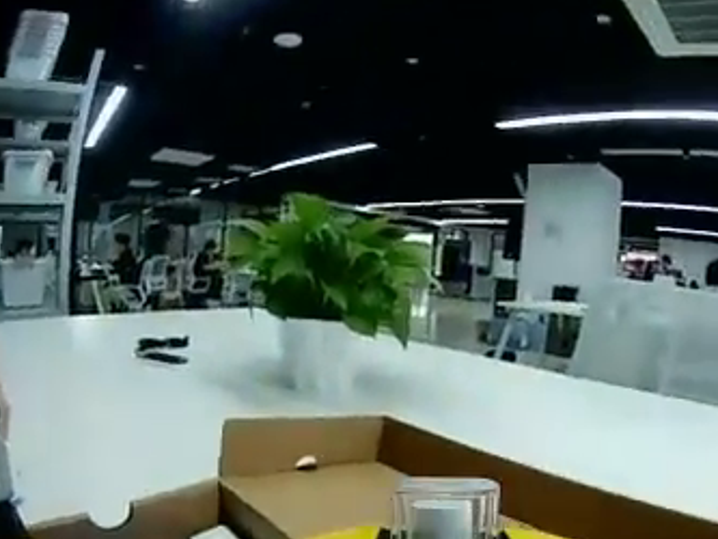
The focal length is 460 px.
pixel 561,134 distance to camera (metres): 4.47
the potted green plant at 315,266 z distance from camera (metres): 0.74
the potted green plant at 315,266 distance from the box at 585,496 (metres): 0.57
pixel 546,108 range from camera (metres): 3.69
